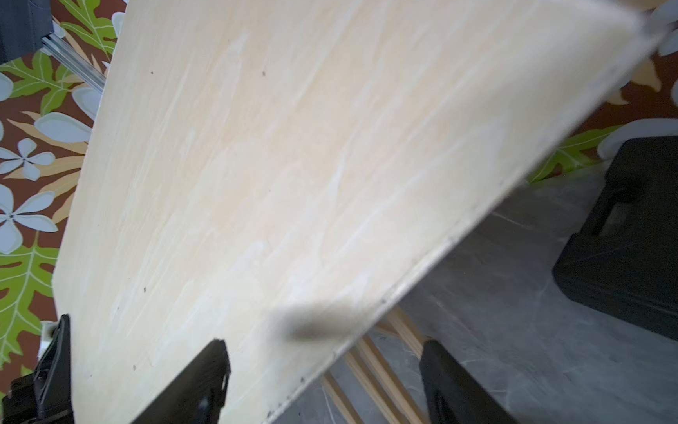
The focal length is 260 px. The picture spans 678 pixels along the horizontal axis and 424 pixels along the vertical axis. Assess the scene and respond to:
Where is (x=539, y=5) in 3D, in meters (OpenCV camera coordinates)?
(0.048, -0.047, 0.065)

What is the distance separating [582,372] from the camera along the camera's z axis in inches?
13.55

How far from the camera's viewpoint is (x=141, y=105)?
0.686ft

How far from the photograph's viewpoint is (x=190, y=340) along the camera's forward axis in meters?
0.15

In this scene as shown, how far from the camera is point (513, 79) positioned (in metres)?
0.07

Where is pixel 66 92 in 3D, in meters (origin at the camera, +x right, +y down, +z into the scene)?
(-0.727, -0.297, 0.647)

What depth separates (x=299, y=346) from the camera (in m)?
0.11

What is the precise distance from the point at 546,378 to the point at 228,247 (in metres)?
0.43

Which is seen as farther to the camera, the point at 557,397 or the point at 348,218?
the point at 557,397

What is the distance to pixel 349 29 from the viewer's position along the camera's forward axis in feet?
0.32

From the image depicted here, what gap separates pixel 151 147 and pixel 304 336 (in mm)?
183

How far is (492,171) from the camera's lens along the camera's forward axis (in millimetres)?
71

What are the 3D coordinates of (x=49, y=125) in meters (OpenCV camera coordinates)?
(-0.725, -0.203, 0.607)

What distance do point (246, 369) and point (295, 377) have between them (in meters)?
0.03

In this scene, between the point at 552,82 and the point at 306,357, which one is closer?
the point at 552,82

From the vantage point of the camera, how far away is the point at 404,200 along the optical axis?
84 mm

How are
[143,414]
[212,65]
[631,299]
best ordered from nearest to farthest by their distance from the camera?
[143,414] → [212,65] → [631,299]

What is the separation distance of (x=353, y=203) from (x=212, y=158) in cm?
9.7

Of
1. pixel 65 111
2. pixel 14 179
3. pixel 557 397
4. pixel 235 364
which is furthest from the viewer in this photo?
pixel 65 111

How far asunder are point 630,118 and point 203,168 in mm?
620

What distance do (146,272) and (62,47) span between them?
87.3cm

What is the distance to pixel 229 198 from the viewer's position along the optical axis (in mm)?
135

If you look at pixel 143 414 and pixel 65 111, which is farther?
pixel 65 111
